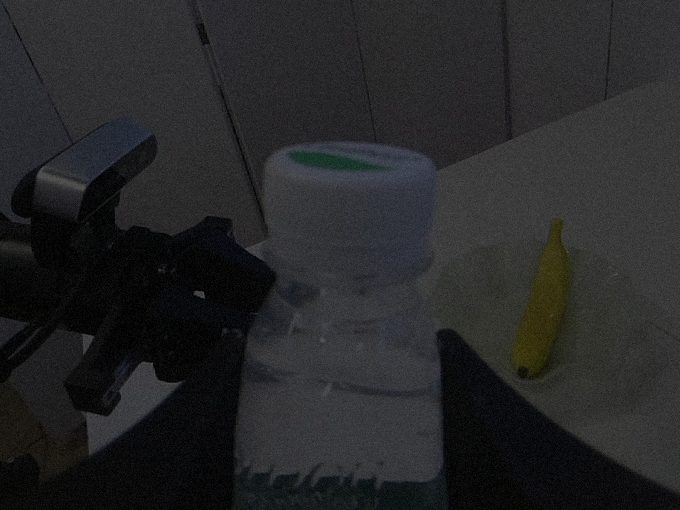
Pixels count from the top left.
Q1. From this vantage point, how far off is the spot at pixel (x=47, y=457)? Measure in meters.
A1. 1.592

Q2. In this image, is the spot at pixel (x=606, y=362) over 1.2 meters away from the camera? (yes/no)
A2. no

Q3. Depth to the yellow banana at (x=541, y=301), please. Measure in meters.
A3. 0.591

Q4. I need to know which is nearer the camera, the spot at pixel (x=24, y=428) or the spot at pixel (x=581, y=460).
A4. spot at pixel (x=581, y=460)

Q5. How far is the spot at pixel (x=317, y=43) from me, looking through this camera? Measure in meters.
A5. 1.510

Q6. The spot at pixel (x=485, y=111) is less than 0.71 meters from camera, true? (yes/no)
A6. no

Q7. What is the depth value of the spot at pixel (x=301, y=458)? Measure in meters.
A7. 0.100

